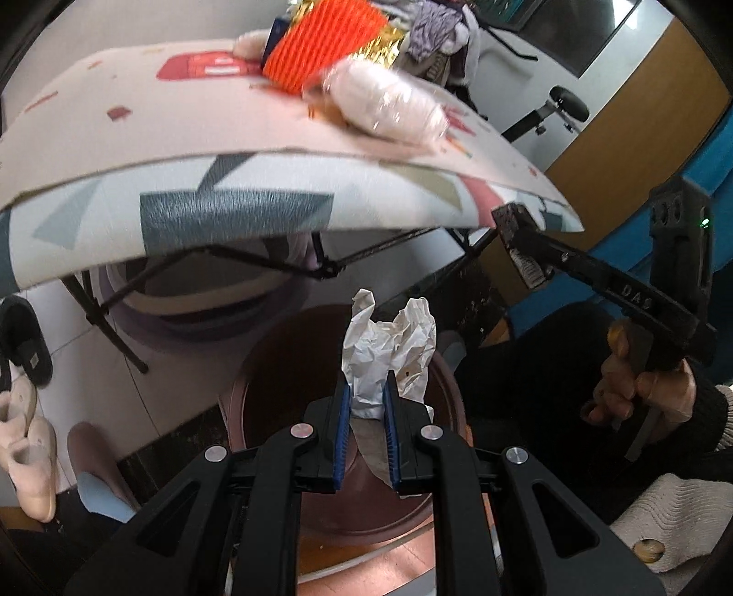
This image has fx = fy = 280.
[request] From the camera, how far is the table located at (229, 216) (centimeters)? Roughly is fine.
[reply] Approximately 14 cm.
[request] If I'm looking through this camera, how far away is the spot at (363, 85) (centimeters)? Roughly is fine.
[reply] Approximately 18 cm.
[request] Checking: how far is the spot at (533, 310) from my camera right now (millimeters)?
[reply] Approximately 882 mm.
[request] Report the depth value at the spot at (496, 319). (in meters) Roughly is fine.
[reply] Approximately 0.97 m.
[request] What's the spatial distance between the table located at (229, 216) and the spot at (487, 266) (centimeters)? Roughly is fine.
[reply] Approximately 111 cm.
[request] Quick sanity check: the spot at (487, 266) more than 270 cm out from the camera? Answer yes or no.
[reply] No.
